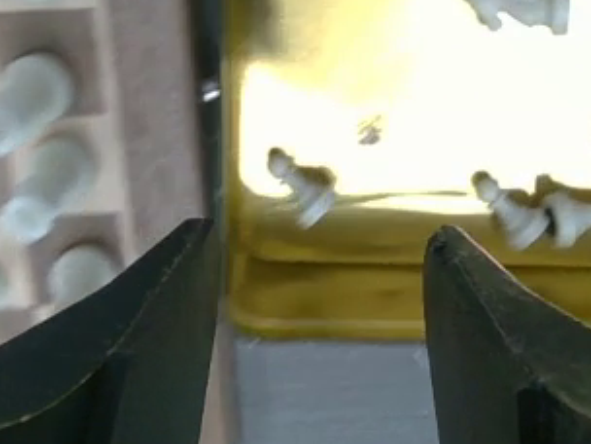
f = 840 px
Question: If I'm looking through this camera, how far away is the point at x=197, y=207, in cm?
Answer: It's 25.3cm away.

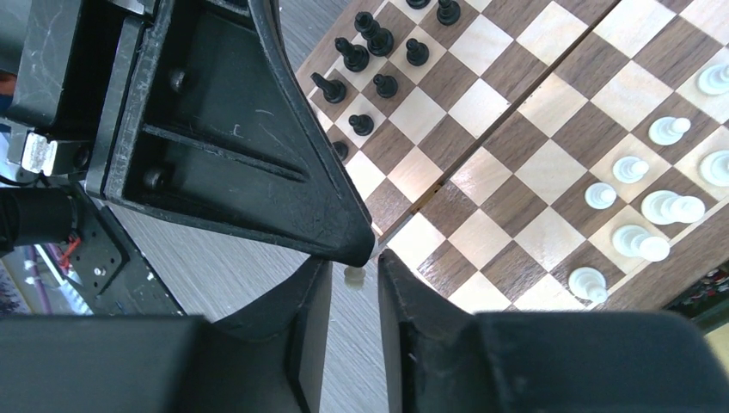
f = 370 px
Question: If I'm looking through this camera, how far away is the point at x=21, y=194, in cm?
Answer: It's 37.8cm away.

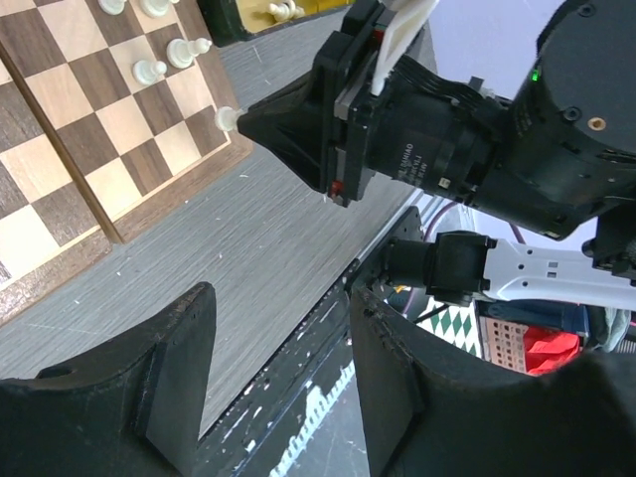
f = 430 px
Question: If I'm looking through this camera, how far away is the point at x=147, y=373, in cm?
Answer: It's 7.5cm away.

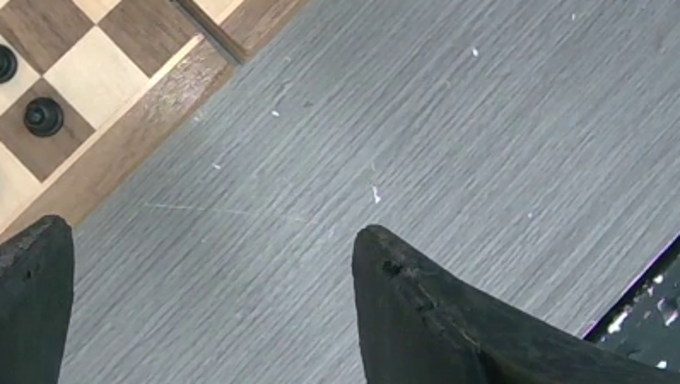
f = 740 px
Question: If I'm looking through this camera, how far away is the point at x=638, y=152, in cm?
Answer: It's 36.4cm away.

